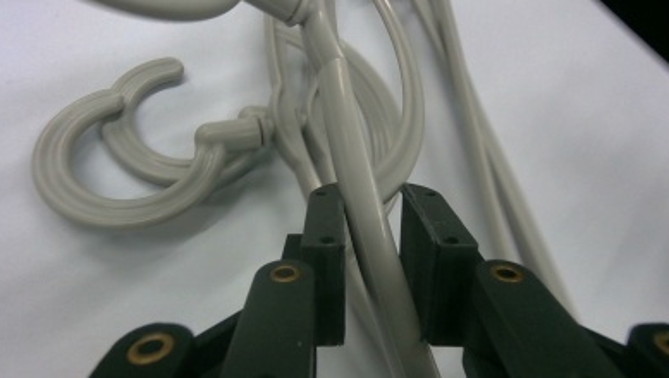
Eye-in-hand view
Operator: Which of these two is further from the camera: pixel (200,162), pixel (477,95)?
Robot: pixel (477,95)
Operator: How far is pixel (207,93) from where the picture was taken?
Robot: 18.1cm
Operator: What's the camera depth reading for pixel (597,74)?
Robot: 30.3cm
